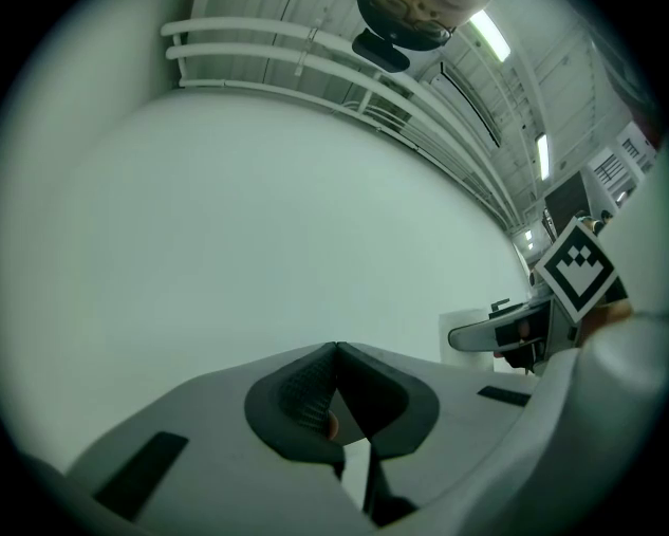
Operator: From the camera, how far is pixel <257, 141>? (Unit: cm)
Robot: Approximately 48.6 centimeters.
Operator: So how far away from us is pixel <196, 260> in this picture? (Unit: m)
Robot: It's 0.263 meters away.
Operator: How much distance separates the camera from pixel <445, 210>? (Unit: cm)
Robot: Around 89.8 centimeters.
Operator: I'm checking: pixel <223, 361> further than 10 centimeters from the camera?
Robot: Yep.
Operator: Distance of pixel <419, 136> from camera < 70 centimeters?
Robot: Nope.
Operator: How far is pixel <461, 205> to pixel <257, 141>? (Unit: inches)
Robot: About 63.2 inches apart.
